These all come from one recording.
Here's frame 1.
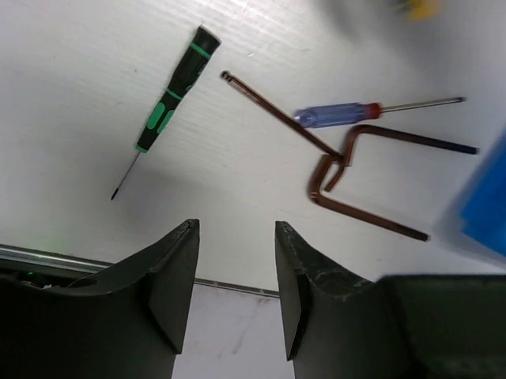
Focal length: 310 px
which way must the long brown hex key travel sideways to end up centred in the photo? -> left
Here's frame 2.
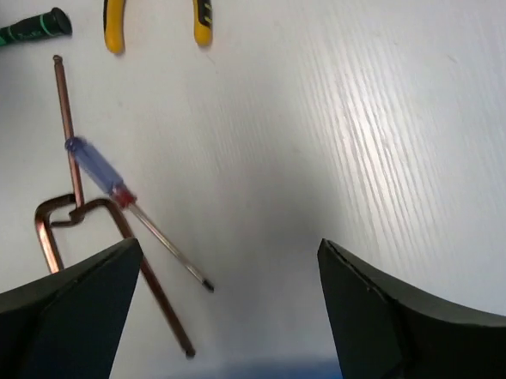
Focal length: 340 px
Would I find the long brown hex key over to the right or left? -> left
